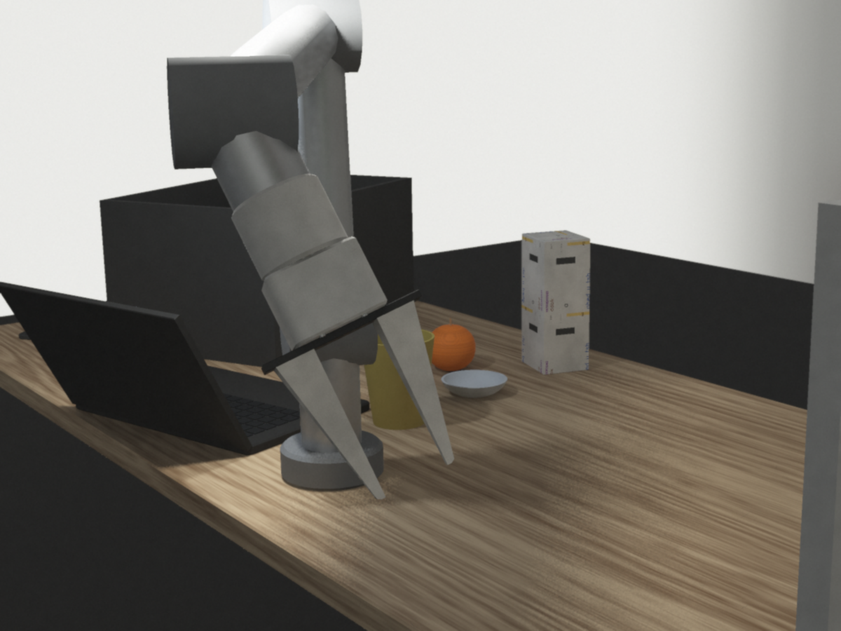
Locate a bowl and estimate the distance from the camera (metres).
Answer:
(474,383), 1.671 metres

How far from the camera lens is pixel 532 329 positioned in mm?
1745

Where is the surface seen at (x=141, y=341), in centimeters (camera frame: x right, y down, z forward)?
(-30.0, 2.8, 138.3)

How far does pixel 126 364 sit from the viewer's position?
144.3 cm

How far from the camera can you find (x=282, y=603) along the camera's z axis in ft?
10.129

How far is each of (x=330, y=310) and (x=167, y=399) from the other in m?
0.576

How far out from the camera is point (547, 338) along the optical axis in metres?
1.715

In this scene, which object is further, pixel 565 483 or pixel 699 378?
pixel 699 378

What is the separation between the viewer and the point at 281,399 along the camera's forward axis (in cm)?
159.4

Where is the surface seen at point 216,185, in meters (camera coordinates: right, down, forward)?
(-0.332, -0.212, 2.093)

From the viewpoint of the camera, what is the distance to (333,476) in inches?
51.45

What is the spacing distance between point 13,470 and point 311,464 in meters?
2.997

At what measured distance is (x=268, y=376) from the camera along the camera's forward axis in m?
1.743

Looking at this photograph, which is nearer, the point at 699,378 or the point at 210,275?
the point at 210,275

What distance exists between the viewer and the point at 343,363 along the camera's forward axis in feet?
4.293

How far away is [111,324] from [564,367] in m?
0.631

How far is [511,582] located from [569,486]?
0.239 metres

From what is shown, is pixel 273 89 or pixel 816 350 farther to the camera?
pixel 273 89

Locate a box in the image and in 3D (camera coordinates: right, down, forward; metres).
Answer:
[556,301], at (0.180, -0.018, 1.707)
